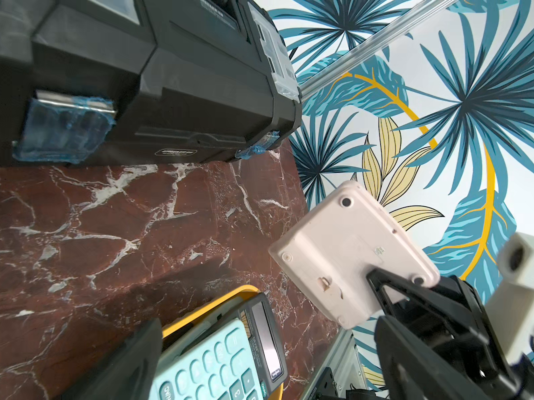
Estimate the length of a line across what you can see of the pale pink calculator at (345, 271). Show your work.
True size ≈ 12.0 cm
Edges: (311, 302), (399, 224)
Size in the image = sqrt((399 - 311)^2 + (302 - 224)^2) = 118 px
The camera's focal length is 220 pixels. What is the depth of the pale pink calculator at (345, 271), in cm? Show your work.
Distance from the camera = focal length * true size / size in the image = 220 * 12.0 / 118 = 22.4 cm
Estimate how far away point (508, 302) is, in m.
0.181
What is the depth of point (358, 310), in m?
0.234
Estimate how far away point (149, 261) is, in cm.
28.7
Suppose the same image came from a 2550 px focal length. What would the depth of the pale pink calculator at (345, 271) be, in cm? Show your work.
Distance from the camera = focal length * true size / size in the image = 2550 * 12.0 / 118 = 259.3 cm
